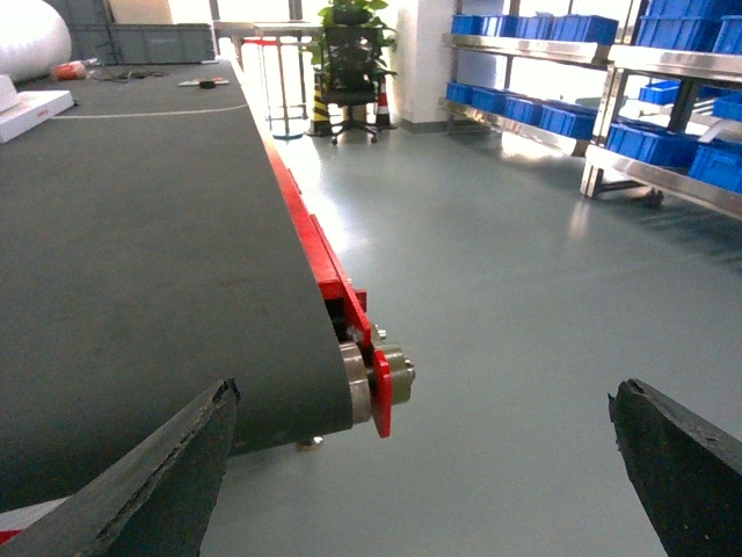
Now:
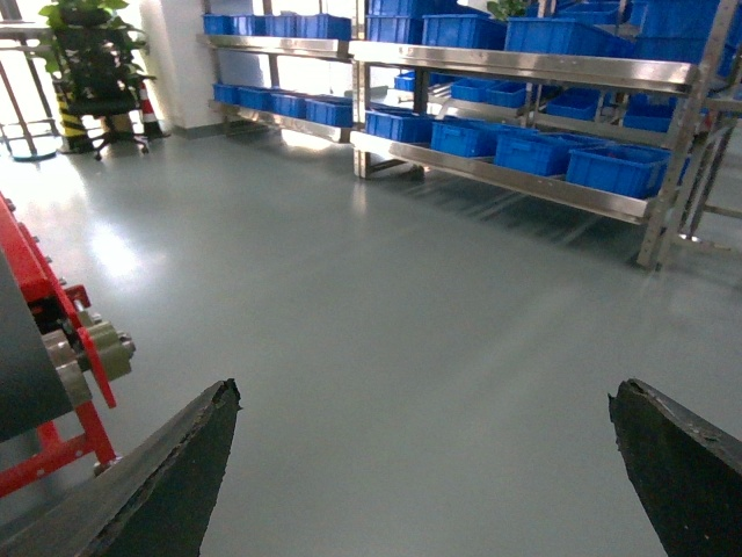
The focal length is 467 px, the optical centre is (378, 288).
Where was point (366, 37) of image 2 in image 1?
[635, 41]
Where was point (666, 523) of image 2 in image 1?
on the gripper
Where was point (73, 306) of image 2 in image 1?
[364, 316]
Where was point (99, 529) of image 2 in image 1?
on the gripper
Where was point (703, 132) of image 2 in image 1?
out of view
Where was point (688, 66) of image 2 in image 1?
out of view
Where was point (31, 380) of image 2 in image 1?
[329, 391]
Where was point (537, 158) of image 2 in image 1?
out of view
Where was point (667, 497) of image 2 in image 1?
on the gripper
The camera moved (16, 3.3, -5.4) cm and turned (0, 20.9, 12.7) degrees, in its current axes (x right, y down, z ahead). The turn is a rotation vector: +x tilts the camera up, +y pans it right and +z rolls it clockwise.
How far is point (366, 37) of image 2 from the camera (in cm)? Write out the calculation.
In image 1: (635, 41)
Lens distortion: small
Without the rotation = (635, 41) rotated by (0, -20.9, -12.7) degrees = (392, 37)
Shift in x = 392 - 366 = 26 px
Pixels from centre = 392 - 378 = 14 px
Depth = (focal length * move right - pixels from centre * move ahead) / shift = (467 * 16 - 14 * (-5.4)) / 26 = (7472 - (-75.6)) / 26 = 7547.6 / 26 = 290.3 cm
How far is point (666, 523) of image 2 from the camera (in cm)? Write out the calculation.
In image 1: it moves with the camera, so can't triangulate
Depth ~ 8.3 cm
